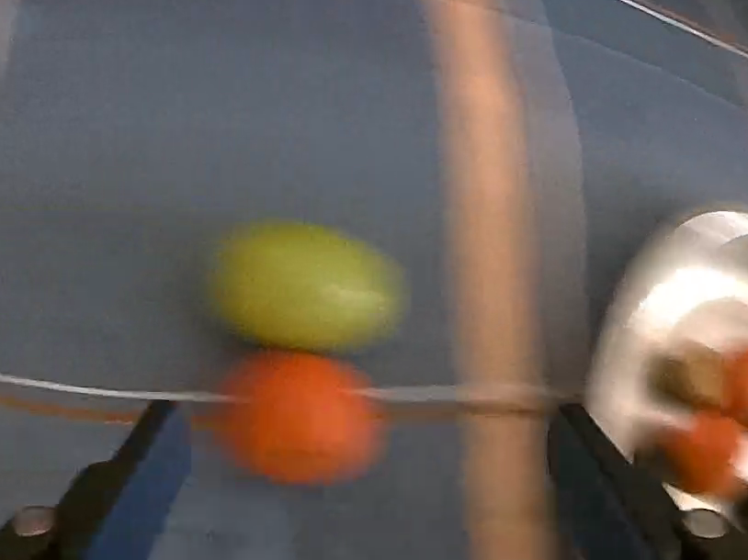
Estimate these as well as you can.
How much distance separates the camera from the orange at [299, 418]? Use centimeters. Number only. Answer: 14.6
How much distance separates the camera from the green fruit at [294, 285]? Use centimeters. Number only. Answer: 15.6
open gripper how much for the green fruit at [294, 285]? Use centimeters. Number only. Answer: 3.6
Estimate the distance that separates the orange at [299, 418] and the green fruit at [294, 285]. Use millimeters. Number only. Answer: 37
